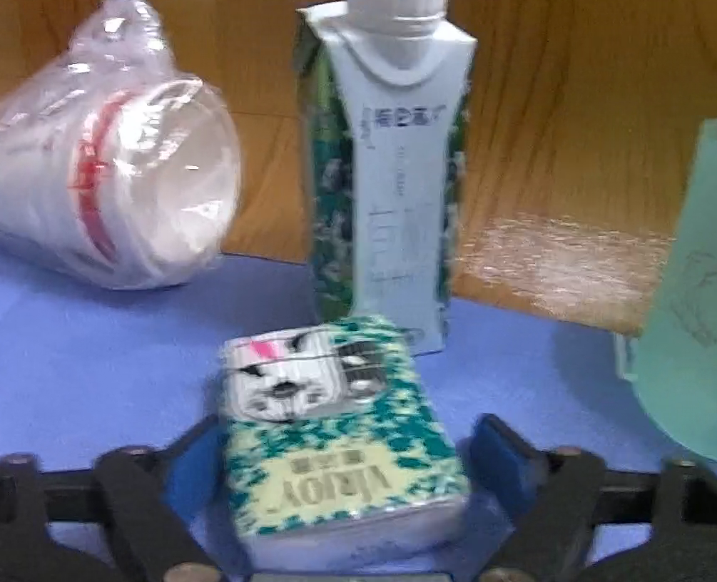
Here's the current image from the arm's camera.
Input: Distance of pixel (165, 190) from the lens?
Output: 20.3 centimetres
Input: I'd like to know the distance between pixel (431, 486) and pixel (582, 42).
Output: 19.1 centimetres
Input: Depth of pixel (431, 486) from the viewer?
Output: 11.8 centimetres
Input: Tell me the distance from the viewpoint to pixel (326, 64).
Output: 13.7 centimetres
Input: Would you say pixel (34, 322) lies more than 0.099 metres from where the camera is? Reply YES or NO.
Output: YES
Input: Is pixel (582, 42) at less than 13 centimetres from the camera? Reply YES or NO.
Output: NO
